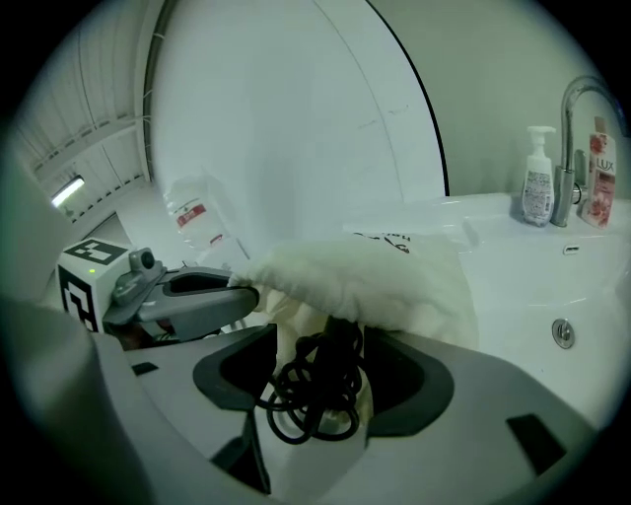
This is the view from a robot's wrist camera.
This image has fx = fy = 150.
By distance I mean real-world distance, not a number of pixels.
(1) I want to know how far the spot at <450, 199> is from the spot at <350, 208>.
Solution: 23.8 cm
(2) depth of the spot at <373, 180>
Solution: 31.3 cm
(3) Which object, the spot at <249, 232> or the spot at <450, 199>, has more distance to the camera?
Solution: The spot at <249, 232>
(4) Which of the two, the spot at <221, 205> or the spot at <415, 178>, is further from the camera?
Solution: The spot at <221, 205>
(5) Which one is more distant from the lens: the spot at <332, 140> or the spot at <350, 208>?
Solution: The spot at <350, 208>
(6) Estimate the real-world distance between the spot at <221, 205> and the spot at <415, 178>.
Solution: 98.1 cm
